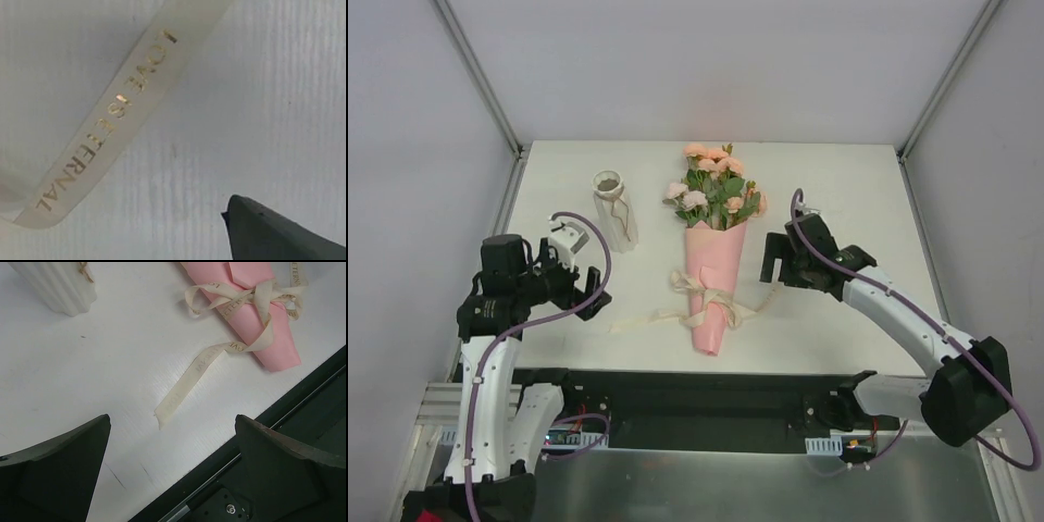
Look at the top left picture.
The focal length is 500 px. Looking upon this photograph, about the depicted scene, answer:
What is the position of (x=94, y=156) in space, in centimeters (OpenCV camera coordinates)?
(-4.1, 1.4, 25.3)

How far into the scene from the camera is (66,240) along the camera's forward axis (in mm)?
265

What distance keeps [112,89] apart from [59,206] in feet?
0.218

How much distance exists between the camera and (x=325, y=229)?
0.259 metres

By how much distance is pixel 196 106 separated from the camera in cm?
24.6

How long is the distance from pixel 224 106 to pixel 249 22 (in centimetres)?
4.0

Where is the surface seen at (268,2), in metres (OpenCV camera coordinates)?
(0.042, -0.058, 0.235)

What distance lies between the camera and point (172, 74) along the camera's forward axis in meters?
0.243

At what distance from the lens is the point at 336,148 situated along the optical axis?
0.250 metres

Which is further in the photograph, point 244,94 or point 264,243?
point 244,94

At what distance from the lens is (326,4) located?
23.5 centimetres

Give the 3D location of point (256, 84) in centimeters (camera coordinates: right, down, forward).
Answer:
(3.8, -2.1, 24.4)

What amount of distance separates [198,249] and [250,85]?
8.9 cm

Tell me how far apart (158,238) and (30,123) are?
0.297 feet

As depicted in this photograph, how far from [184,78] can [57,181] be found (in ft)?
0.276

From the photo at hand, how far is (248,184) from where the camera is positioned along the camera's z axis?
0.255m

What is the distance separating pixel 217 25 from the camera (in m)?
0.238

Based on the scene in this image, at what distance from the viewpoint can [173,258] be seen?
0.871 feet

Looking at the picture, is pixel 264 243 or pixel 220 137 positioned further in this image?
pixel 220 137

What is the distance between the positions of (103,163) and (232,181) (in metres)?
0.066

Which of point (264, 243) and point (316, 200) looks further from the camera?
point (316, 200)
